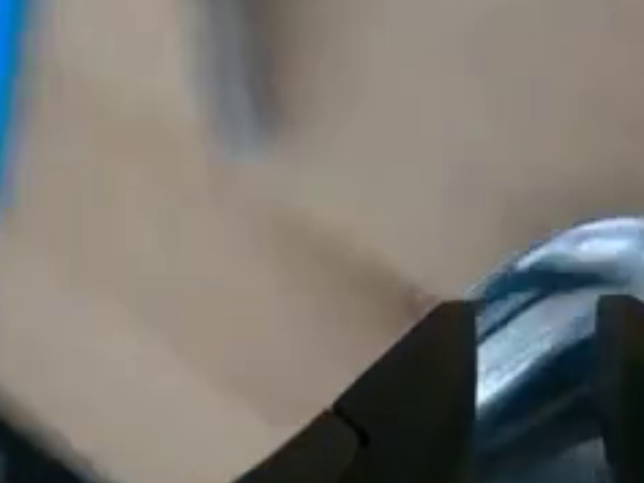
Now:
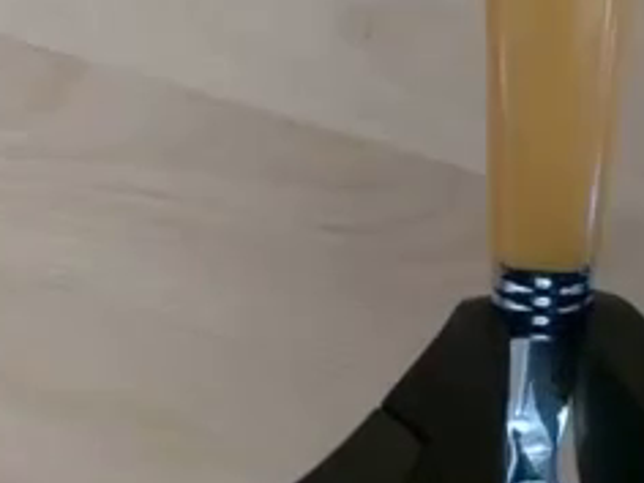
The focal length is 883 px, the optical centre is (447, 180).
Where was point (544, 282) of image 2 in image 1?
moved
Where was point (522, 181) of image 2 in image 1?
moved
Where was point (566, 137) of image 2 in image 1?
moved
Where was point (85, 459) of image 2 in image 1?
hidden
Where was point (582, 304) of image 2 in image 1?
on the gripper
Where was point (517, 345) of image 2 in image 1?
on the gripper
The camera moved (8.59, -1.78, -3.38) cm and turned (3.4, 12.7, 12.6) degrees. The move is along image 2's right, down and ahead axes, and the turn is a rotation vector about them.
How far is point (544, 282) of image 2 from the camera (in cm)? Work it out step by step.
Match in image 1: it moved, so can't triangulate
Estimated depth: about 9.7 cm
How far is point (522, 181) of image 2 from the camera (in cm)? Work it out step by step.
Match in image 1: it moved, so can't triangulate
Estimated depth: about 9.4 cm
